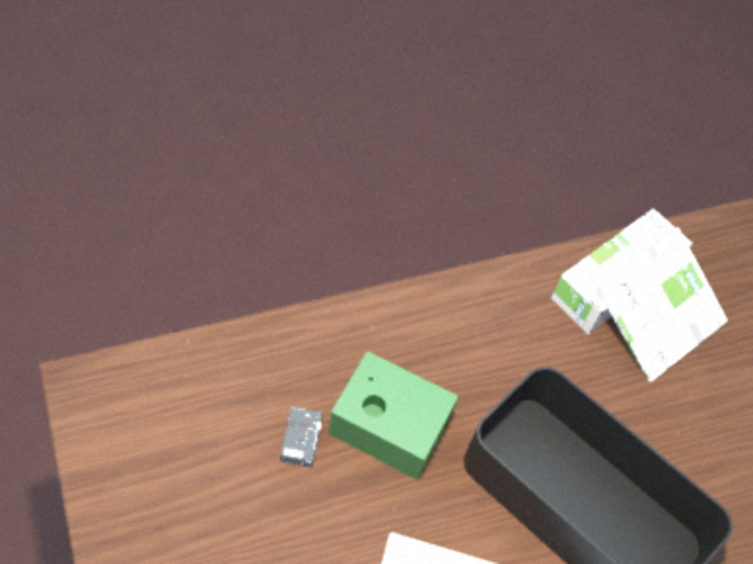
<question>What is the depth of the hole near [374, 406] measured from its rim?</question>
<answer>0.023 m</answer>
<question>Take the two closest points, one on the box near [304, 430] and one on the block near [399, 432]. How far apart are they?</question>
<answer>0.009 m</answer>
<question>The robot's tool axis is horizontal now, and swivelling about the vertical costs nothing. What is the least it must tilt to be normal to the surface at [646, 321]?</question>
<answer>58 degrees</answer>
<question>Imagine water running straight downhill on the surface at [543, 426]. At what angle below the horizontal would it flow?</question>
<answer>0 degrees</answer>
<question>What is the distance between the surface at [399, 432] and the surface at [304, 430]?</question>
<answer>0.098 m</answer>
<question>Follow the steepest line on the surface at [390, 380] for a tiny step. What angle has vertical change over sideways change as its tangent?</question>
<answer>0 degrees</answer>
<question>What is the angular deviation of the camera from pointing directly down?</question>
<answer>31 degrees</answer>
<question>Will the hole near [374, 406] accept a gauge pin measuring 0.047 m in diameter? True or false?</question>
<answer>false</answer>
